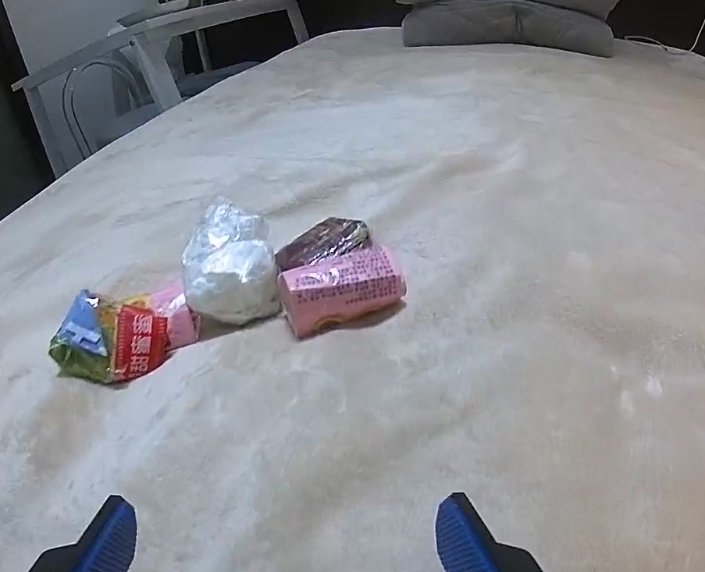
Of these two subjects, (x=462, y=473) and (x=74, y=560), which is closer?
(x=74, y=560)

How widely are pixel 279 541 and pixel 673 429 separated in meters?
0.179

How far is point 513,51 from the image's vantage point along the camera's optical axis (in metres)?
1.036

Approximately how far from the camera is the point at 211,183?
0.460m

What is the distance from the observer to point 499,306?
0.254 meters

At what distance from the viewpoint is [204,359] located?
9.83 inches

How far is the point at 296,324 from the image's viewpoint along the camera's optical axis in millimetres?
253

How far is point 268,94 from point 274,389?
2.471ft

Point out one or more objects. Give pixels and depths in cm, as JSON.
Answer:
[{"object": "green-and-blue snack bag", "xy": [90, 340], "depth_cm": 24.0}, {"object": "pink carton", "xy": [338, 290], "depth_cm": 24.9}]

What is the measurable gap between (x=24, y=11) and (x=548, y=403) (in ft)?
6.197

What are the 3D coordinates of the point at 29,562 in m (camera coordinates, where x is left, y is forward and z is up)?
(0.156, 0.165, -0.129)

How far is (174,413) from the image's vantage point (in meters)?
0.219

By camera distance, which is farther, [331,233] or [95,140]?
[95,140]

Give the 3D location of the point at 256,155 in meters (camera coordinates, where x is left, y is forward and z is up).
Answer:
(0.103, 0.521, 0.149)

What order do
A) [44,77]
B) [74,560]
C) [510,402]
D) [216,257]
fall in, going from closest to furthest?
[74,560] → [510,402] → [216,257] → [44,77]

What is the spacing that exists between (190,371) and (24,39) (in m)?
1.703

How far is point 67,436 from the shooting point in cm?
21.6

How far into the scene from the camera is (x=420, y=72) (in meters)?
0.855
